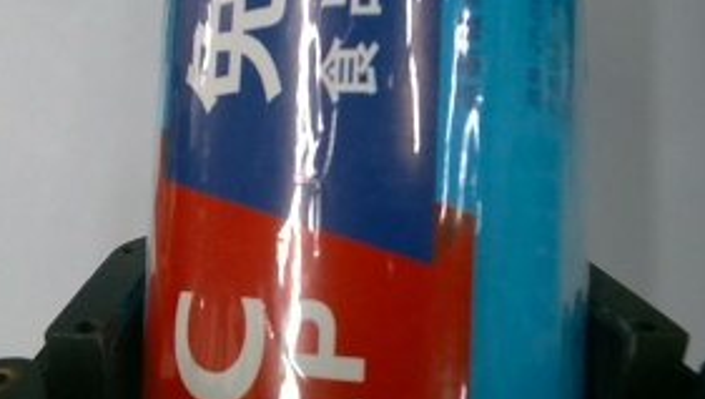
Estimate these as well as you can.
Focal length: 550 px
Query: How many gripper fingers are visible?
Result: Two
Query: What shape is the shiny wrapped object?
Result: Roughly cylindrical
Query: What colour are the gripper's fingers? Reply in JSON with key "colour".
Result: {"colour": "black"}
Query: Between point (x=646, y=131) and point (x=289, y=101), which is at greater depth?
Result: Point (x=646, y=131).
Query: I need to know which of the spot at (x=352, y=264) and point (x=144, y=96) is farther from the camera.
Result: Point (x=144, y=96).
